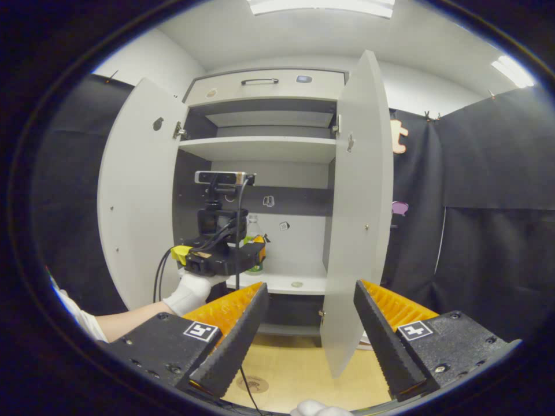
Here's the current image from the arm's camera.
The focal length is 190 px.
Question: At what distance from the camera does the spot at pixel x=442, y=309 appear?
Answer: 64.0 cm

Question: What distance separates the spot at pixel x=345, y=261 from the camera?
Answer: 32.0 cm

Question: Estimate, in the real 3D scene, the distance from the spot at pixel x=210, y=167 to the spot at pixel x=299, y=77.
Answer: 51.4 cm

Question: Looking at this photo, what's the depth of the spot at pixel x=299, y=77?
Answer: 43.1 cm

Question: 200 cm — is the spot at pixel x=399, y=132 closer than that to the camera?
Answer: Yes

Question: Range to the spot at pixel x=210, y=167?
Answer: 72.0 cm

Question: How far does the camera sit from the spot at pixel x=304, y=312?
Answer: 63.4 cm

